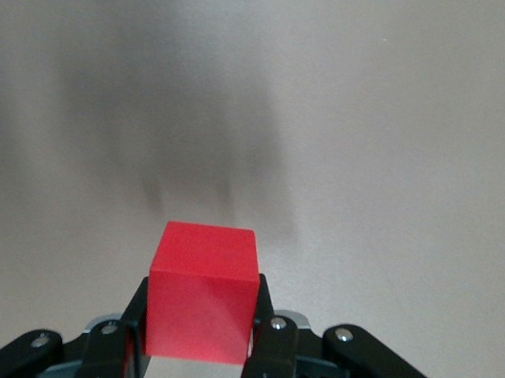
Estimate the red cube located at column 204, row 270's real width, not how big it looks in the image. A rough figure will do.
Roughly 35 mm
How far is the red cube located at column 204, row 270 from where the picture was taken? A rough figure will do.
Roughly 121 mm
